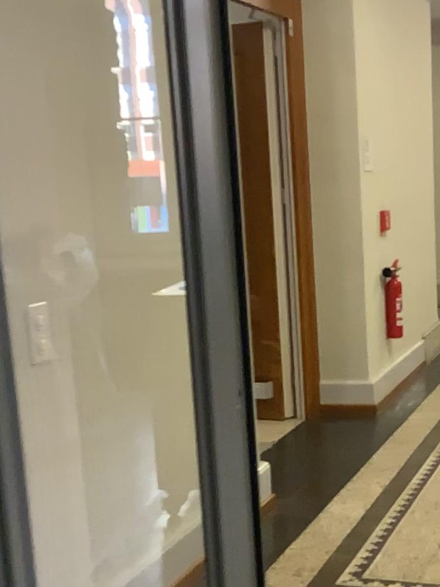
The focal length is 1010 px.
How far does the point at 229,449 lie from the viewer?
5.97ft

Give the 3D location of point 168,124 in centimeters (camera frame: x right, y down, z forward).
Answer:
(-8, -28, 171)

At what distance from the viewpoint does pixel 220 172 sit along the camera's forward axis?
5.68 ft

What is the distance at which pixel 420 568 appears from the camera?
147 inches

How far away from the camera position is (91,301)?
5.57 feet

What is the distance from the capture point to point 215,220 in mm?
1726

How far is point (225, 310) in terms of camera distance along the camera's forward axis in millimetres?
1821

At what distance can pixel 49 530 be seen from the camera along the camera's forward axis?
167 cm

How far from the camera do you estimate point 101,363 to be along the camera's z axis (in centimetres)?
171

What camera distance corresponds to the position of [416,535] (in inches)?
161
